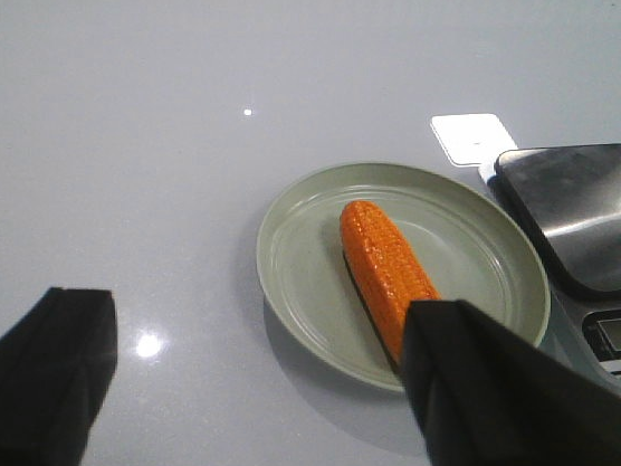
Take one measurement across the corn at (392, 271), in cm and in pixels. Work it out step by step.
Physical size ≈ 4.3 cm
Endpoints: (359, 290), (416, 259)
Apparent size = √((416 - 359)² + (290 - 259)²) = 65 px
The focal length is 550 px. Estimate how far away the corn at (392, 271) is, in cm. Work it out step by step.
Distance = focal length × physical size / apparent size = 550 × 4.3 / 65 = 36.4 cm
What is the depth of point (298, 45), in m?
0.631
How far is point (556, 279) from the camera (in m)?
0.373
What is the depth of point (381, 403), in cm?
33.5
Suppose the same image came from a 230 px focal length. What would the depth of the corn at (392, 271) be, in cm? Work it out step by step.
Distance = focal length × physical size / apparent size = 230 × 4.3 / 65 = 15.2 cm
